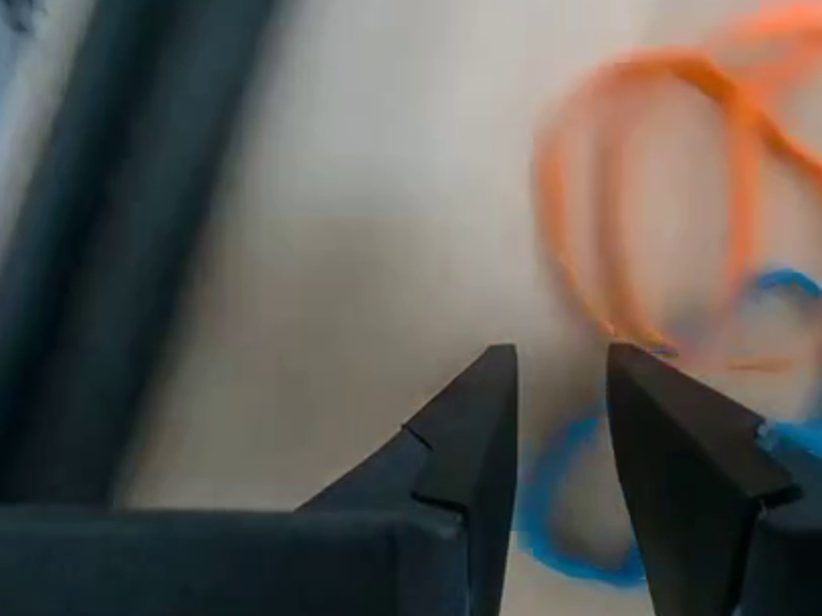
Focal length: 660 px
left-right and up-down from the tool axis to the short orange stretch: right 47 mm, then up 57 mm
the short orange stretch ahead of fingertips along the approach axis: 36 mm
